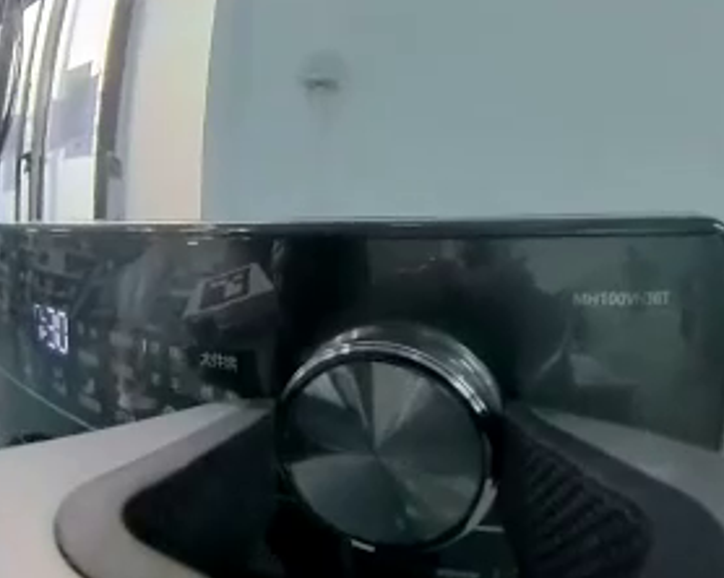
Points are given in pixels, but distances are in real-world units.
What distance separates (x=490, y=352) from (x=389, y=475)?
43mm

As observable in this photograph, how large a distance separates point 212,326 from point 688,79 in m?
1.03

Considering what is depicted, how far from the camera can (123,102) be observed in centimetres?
169.0

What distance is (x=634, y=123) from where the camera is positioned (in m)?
0.69

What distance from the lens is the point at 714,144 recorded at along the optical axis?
63.5 cm

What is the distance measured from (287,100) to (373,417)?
3.458 ft

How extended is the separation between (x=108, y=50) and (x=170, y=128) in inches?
26.73

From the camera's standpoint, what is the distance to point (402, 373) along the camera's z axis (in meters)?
0.10

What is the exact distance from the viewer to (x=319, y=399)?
4.21 inches

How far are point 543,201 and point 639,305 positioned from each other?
2.634 ft

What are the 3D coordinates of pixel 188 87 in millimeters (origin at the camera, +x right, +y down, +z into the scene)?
(-783, -859, 1530)

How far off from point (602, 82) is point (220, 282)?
928 mm

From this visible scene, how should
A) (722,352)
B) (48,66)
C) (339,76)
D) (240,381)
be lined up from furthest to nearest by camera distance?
(48,66), (339,76), (240,381), (722,352)

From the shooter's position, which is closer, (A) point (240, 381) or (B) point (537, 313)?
(B) point (537, 313)

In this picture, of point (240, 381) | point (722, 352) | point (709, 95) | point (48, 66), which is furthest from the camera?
point (48, 66)

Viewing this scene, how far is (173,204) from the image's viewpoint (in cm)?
163.7

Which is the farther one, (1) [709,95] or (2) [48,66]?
(2) [48,66]

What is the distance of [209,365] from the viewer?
0.424 ft

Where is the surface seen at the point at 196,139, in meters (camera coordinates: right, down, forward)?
(-0.714, -0.614, 1.541)

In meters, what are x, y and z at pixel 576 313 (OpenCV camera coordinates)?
(0.057, 0.008, 0.098)

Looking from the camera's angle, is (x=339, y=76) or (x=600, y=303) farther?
(x=339, y=76)

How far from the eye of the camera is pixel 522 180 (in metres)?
0.81

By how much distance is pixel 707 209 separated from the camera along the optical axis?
671mm
